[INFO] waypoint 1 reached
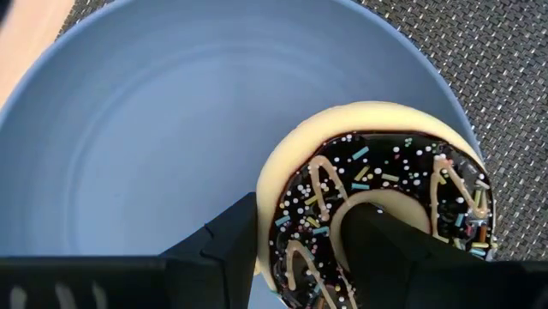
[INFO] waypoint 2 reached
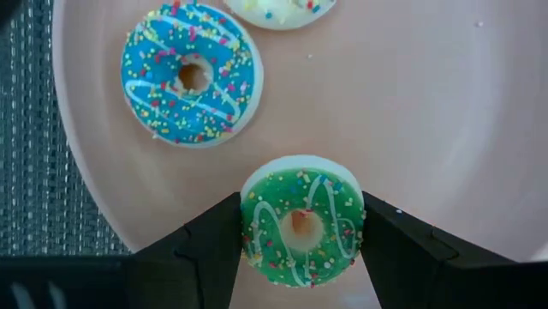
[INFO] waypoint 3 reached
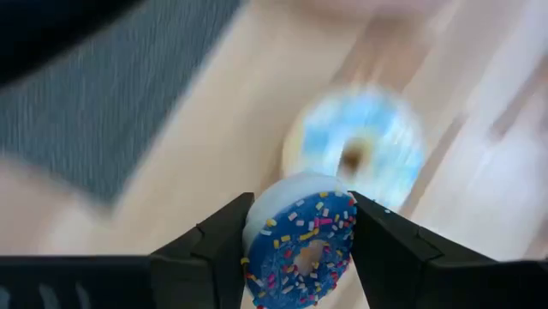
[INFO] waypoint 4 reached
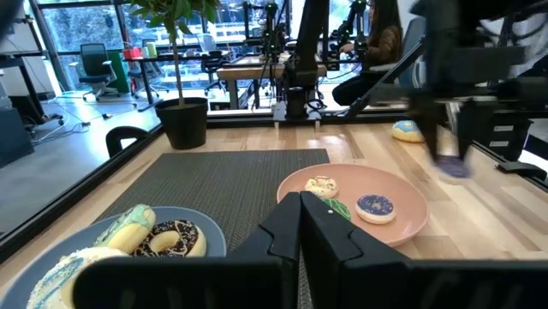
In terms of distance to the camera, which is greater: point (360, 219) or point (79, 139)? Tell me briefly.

That would be point (79, 139).

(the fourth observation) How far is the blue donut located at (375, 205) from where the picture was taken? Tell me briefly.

It's about 344mm away.

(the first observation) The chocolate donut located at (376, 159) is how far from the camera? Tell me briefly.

Looks like 81mm.

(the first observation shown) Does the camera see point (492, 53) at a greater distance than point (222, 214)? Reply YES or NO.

YES

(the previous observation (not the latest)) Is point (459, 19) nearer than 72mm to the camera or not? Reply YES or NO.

NO

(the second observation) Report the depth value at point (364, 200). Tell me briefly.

The camera is 94mm from point (364, 200).

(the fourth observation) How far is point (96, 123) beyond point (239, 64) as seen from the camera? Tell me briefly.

Roughly 2237mm.

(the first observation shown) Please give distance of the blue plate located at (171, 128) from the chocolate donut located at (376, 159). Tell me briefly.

Approximately 79mm.

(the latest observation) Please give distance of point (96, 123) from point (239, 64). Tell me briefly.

They're about 3054mm apart.

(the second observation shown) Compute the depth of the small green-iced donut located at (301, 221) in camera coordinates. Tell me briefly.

Close to 85mm.

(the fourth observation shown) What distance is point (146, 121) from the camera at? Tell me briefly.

About 3246mm from the camera.

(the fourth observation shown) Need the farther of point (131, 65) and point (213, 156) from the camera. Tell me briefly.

Point (131, 65).

